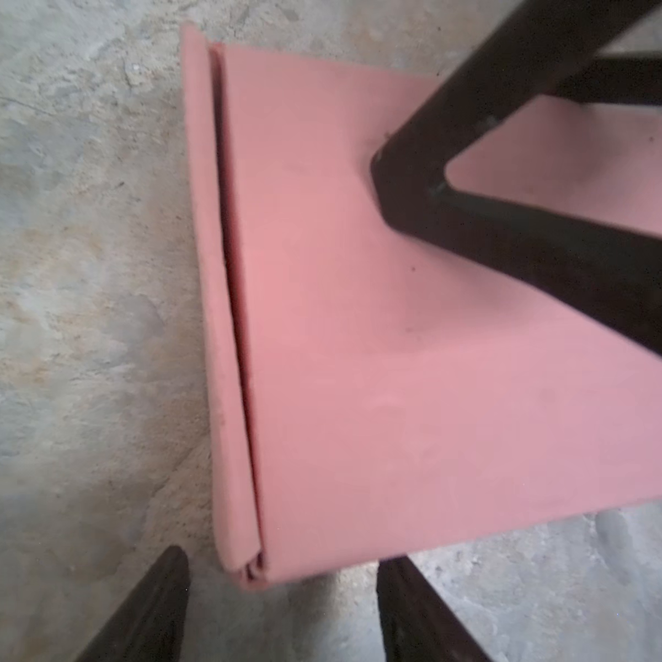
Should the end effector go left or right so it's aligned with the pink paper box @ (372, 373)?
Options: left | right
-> right
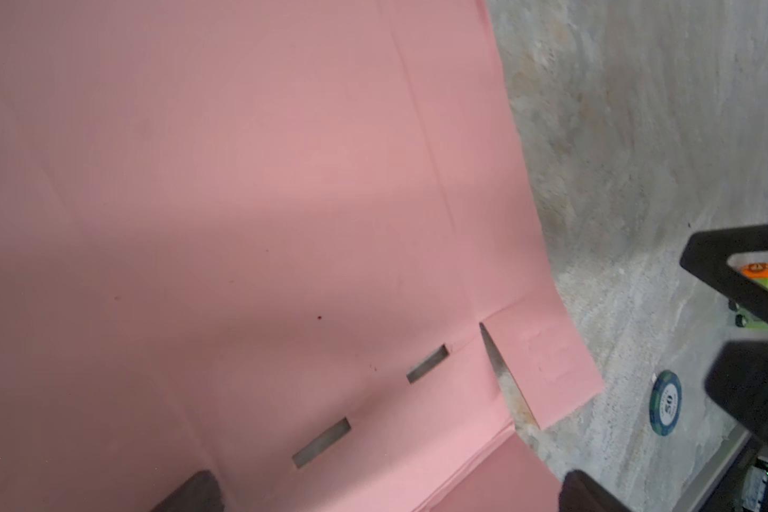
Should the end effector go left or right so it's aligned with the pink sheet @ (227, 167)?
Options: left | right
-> left
